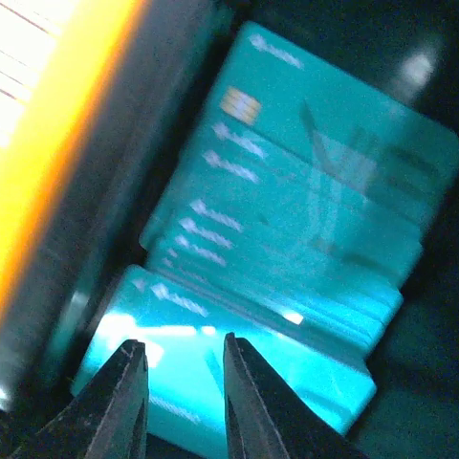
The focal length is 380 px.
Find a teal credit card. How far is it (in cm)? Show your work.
Location: (298, 100)
Endpoints: (225, 62), (449, 185)
Size in pixels = √((449 − 225)² + (185 − 62)²) = 256 px
Real size ≈ 8.7 cm
Distance = focal length × real size / size in pixels = 380 × 8.7 / 256 = 12.9 cm
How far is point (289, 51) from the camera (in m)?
0.123
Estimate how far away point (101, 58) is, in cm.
8.7
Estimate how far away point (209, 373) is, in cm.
12.5
